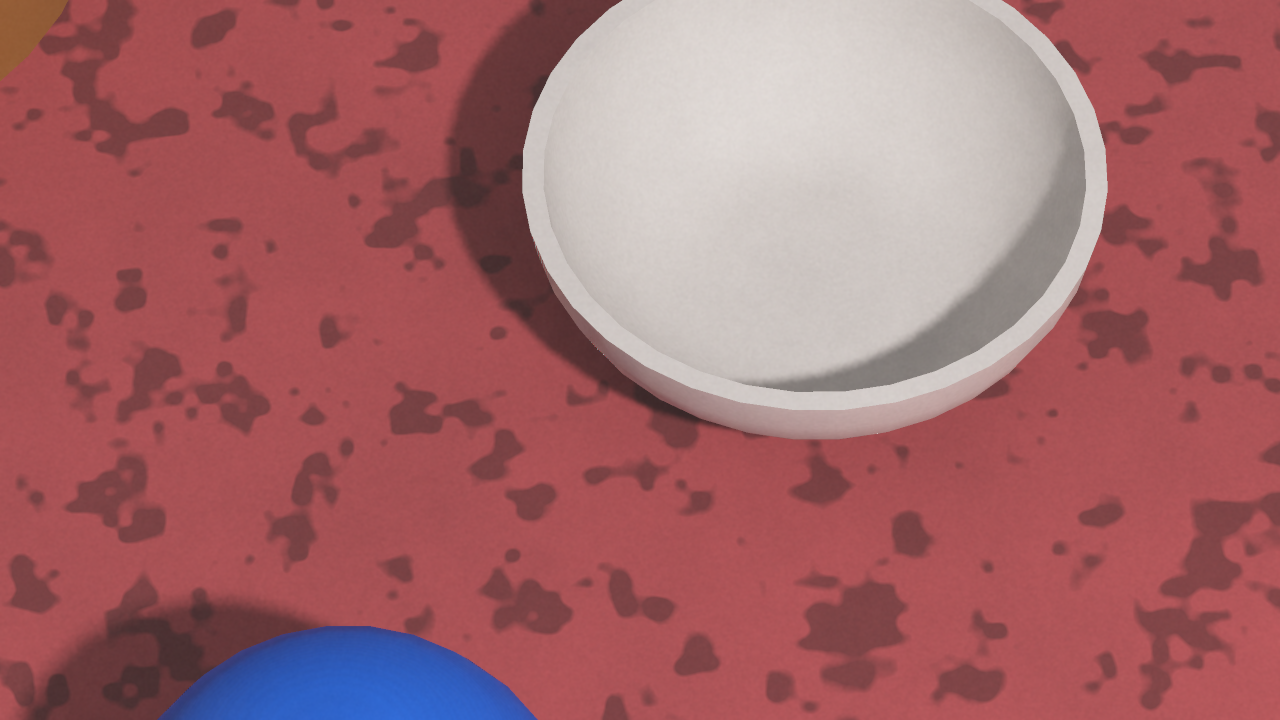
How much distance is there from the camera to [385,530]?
75.4 cm

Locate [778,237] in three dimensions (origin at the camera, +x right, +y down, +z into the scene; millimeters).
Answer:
(20, -18, 778)

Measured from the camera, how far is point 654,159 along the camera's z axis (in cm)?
78.1

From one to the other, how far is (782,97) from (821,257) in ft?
0.09

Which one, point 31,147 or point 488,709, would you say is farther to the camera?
point 31,147

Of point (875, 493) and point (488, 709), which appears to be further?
point (875, 493)

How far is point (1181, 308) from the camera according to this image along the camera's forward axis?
0.78 meters

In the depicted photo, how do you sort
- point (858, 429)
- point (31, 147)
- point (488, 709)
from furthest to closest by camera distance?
1. point (31, 147)
2. point (858, 429)
3. point (488, 709)

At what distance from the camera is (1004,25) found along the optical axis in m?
0.77

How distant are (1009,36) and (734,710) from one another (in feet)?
0.35

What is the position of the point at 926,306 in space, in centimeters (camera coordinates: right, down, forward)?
(4.1, -0.8, 77.1)

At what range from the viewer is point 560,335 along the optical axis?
774 mm

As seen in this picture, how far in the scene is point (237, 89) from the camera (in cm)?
80.0

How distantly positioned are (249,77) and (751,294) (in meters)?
0.09

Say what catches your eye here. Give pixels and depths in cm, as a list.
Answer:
- bowl (814, 203): 78.2 cm

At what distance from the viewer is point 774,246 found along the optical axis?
2.550ft

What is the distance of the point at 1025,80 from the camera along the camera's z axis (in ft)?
2.53
